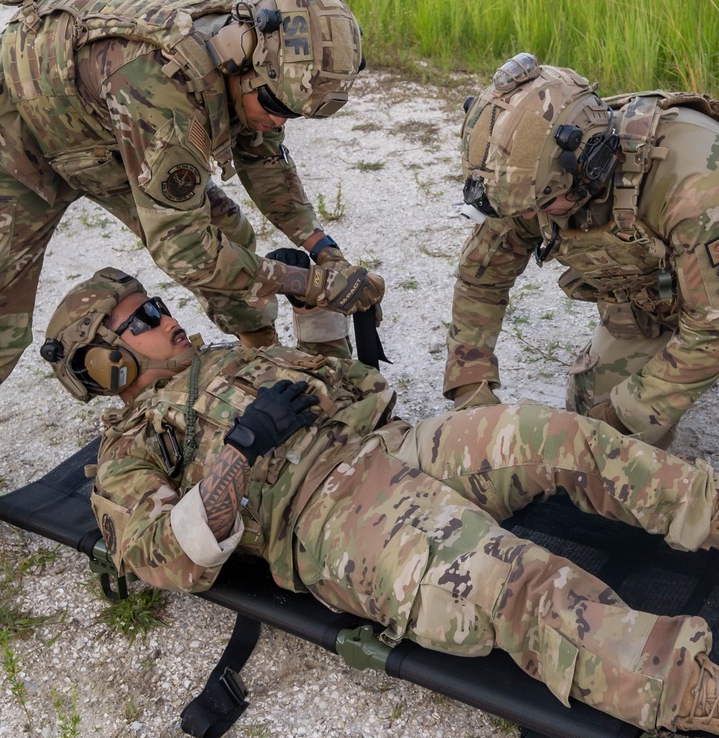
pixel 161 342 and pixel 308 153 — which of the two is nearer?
pixel 161 342

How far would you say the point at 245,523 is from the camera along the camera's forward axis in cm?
272

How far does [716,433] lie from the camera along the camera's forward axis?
370 centimetres

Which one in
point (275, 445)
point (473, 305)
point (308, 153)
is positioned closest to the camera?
point (275, 445)

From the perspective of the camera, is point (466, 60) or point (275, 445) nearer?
point (275, 445)

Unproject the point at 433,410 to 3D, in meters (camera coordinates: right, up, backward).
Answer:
(0.30, -0.17, -4.00)

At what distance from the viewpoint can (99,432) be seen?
4081 millimetres

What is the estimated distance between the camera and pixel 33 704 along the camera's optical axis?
2.93 m

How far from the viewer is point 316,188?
5.86m

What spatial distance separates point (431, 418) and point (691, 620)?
92 centimetres

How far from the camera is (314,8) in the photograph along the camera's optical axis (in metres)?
2.70

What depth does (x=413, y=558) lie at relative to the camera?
247 cm

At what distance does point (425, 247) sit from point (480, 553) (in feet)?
9.63

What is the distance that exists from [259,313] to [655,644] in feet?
6.61

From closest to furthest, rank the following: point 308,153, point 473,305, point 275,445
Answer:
point 275,445, point 473,305, point 308,153

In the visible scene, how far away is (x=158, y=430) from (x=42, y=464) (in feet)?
4.54

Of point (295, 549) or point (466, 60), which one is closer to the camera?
point (295, 549)

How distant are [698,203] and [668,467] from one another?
0.80 meters

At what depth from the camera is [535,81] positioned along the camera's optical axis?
105 inches

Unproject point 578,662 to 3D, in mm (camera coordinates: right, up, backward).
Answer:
(510, -684, -2285)

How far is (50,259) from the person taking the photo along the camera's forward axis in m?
5.51

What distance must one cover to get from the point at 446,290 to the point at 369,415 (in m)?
2.01

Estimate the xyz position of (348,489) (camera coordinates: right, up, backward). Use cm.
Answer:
(-3, -33, -270)
